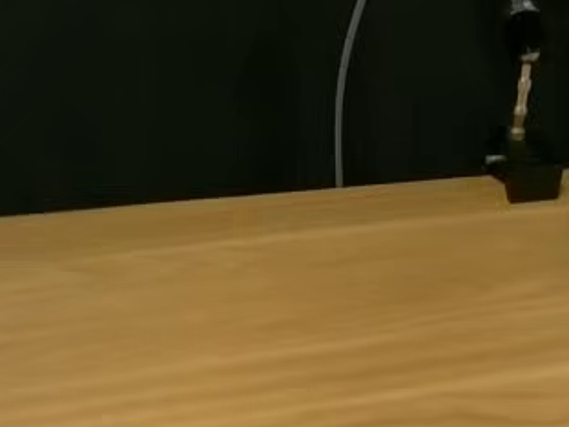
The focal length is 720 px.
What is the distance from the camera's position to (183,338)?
18.61 inches

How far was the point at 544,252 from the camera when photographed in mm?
530

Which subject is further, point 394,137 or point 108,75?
point 394,137

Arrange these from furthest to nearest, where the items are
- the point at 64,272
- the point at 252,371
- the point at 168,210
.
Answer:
the point at 168,210
the point at 64,272
the point at 252,371

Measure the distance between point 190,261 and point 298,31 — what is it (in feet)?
0.80

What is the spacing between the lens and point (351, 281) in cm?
51.1

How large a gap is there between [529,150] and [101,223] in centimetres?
36.1

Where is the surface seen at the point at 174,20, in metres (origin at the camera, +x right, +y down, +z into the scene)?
(-0.095, -0.168, 0.641)

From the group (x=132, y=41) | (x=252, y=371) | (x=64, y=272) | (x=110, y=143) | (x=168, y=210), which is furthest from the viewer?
(x=110, y=143)

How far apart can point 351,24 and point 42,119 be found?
0.965 feet

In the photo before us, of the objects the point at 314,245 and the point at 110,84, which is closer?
the point at 314,245

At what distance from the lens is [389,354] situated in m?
0.45

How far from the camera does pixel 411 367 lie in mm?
440

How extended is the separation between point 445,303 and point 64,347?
10.05 inches

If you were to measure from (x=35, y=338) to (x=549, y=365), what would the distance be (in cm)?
33.3

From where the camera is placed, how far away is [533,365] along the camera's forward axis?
1.430ft

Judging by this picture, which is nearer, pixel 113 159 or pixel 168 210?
pixel 168 210

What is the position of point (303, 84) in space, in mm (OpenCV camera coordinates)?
(19, -121, 681)

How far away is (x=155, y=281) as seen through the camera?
0.52 metres

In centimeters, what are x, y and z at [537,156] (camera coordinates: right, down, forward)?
(21.4, -4.9, 59.1)

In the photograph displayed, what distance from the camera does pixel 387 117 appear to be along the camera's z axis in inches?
27.61

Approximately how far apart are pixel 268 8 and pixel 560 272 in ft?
1.11

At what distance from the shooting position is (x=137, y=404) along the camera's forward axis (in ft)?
1.41
